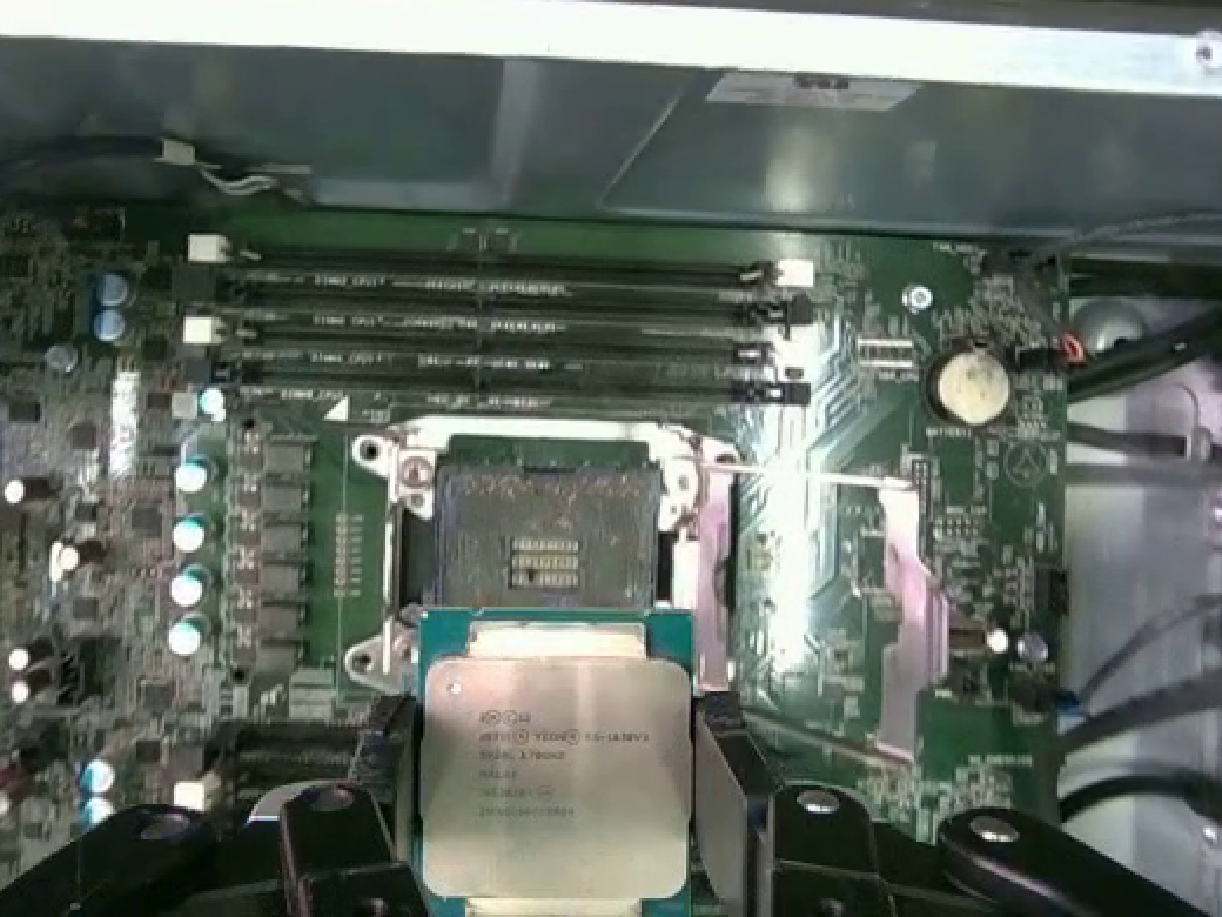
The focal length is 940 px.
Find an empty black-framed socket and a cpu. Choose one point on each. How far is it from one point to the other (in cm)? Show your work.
Empty black-framed socket: pixel (546, 534), depth ≈ 24.5 cm
Cpu: pixel (551, 739), depth ≈ 14.8 cm
Difference in the image plane ≈ 1.5 cm
Depth difference = 24.5 - 14.8 = 9.7 cm
Straight-line distance = sqrt(difference in the image plane^2 + depth difference^2) = sqrt(1.5^2 + 9.7^2) = 9.8 cm
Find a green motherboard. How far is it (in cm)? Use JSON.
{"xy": [59, 471], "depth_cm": 24.3}
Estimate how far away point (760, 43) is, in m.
0.10
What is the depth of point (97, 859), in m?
0.10
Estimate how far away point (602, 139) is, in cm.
17.3
